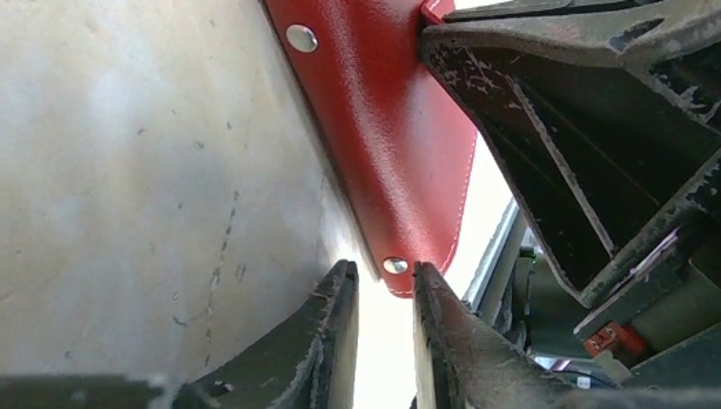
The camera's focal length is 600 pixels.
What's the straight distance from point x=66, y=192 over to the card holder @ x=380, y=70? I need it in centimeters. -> 7.9 centimeters
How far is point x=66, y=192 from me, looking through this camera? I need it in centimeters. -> 8.0 centimeters
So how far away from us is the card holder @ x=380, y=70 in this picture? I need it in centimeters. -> 13.8 centimeters
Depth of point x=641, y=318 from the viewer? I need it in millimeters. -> 107 millimeters
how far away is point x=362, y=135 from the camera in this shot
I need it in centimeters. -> 14.1 centimeters
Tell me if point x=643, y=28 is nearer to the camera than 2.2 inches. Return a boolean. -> false
